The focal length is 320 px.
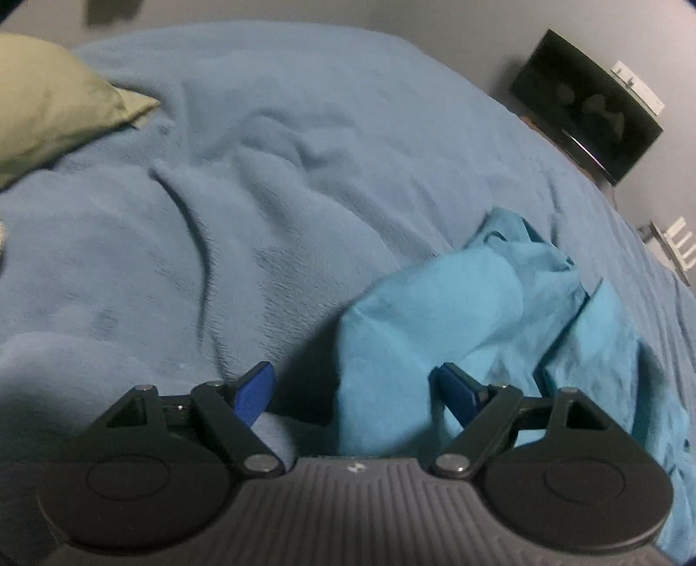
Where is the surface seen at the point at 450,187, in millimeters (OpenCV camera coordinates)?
(101, -117, 345)

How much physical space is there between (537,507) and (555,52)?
196.2 centimetres

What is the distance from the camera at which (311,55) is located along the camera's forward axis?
0.403 m

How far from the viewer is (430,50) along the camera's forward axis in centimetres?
166.8

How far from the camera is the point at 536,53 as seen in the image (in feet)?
3.923

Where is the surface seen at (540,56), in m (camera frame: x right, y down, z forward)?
(0.956, -1.252, 1.193)

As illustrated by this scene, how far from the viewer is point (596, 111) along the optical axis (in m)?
1.174

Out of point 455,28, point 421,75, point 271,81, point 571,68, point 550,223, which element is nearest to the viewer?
point 271,81

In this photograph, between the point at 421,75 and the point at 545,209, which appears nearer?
the point at 545,209

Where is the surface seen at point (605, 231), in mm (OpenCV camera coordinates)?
(533, -131, 555)

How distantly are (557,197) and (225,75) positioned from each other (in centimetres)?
56.4

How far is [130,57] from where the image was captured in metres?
0.237

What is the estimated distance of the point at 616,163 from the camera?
1.240 metres

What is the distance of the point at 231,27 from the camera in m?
0.395

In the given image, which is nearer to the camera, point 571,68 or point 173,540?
point 173,540

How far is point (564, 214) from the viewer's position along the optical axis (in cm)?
47.9

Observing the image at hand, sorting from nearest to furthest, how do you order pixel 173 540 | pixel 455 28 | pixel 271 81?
pixel 173 540, pixel 271 81, pixel 455 28

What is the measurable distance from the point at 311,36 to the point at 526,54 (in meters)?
1.660

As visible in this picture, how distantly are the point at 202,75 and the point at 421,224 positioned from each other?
0.900 ft

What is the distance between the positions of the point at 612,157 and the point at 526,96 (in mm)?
580

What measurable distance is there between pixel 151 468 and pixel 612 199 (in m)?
2.117

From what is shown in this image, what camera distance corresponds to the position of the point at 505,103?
1.602 m

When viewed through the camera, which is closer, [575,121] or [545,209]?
[545,209]
